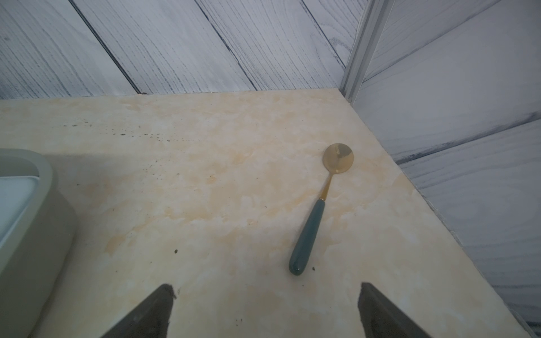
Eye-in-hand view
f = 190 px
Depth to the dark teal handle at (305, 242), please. 18.5cm.
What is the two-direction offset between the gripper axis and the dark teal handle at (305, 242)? Right 3.6cm; down 4.6cm.
